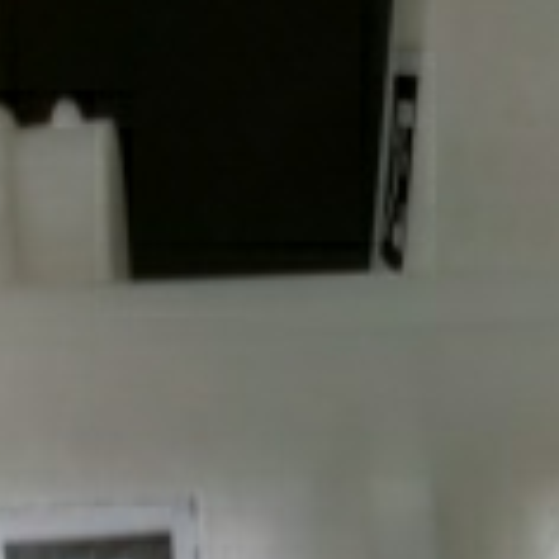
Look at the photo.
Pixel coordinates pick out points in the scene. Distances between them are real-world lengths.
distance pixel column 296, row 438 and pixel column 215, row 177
6.2 cm
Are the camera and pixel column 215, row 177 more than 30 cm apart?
no
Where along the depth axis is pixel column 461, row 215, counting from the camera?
12.5 cm
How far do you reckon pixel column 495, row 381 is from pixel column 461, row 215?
5.0 cm
